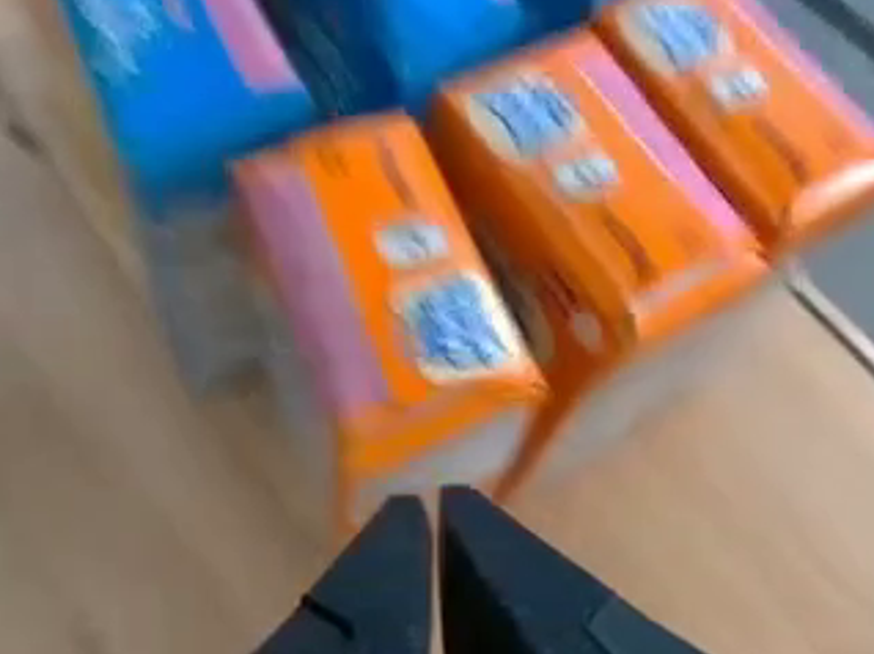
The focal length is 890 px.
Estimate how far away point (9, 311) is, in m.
0.35
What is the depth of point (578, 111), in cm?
19.3
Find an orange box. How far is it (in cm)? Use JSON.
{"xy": [787, 144], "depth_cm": 19.3}
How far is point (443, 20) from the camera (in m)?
0.20
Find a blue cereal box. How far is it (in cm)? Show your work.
Location: (202, 94)
Edge pixels: (123, 163), (310, 100)
Size in the image = √((310 − 123)² + (163 − 100)²) = 197 px
Physical size ≈ 4.2 cm
Distance = focal length × physical size ÷ size in the image = 890 × 4.2 ÷ 197 = 19.0 cm
